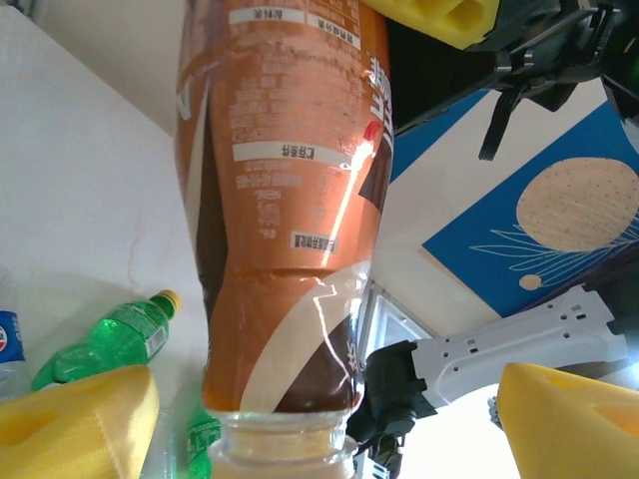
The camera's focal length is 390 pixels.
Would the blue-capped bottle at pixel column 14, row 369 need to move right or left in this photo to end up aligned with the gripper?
right
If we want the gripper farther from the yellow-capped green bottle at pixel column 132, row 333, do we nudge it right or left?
right
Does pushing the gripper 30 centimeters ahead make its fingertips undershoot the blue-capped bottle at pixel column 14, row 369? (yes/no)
no
